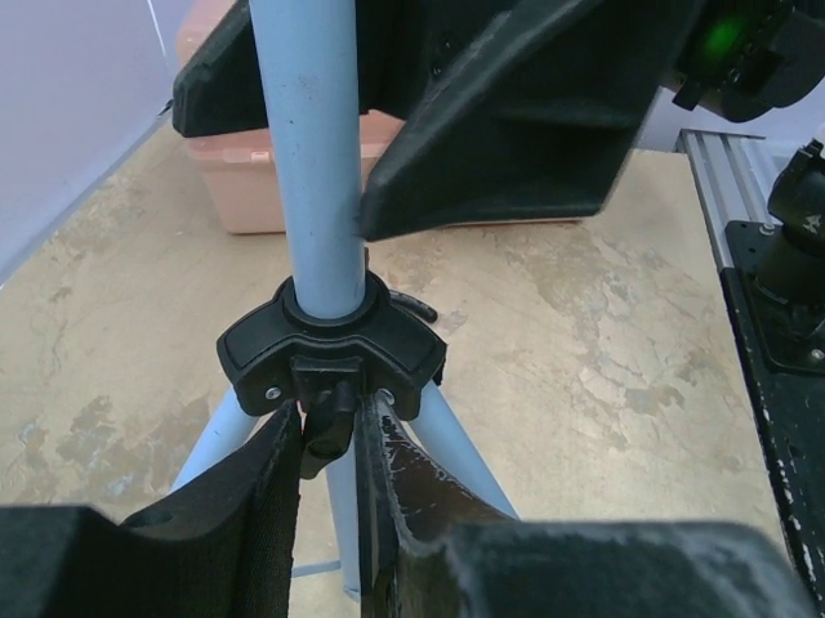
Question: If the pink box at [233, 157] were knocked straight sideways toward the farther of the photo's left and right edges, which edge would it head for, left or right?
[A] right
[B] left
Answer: [A]

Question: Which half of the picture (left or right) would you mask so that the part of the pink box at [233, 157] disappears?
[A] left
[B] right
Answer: [A]

